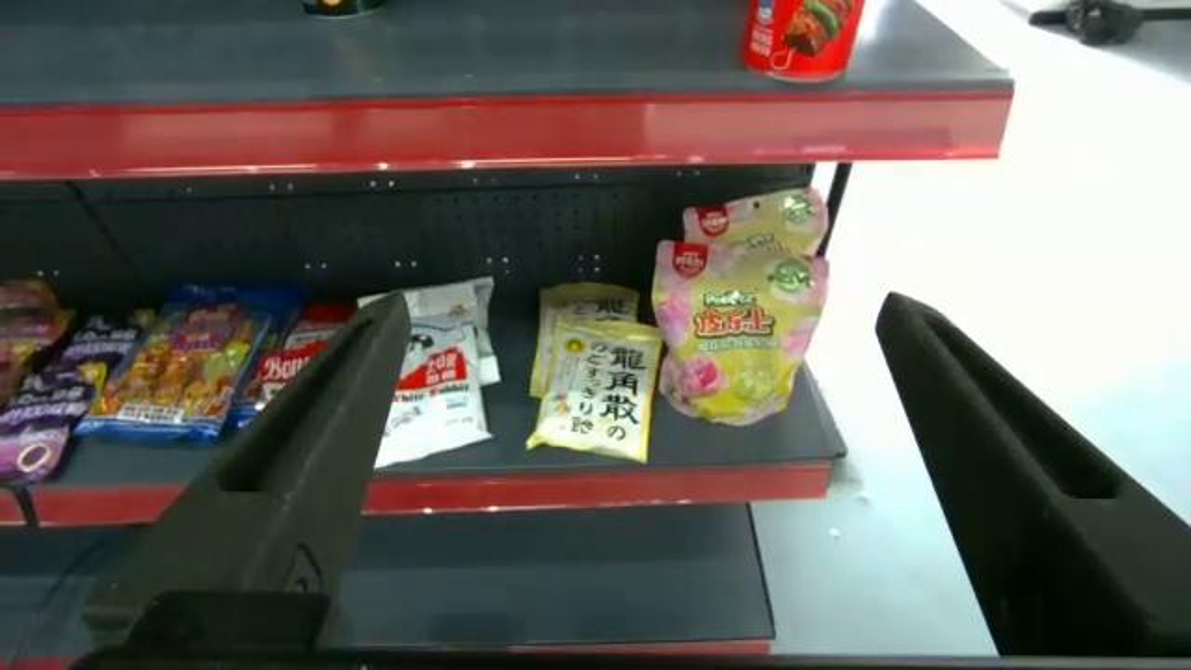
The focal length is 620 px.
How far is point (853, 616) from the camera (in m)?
1.071
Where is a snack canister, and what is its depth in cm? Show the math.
Position in the image: (801, 38)
Edges: (745, 40), (853, 40)
Size in the image = 853 − 745 = 108 px
Actual size ≈ 6.0 cm
Depth = focal length × actual size ÷ size in the image = 620 × 6.0 ÷ 108 = 34.4 cm
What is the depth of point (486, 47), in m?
0.408
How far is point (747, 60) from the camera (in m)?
0.376
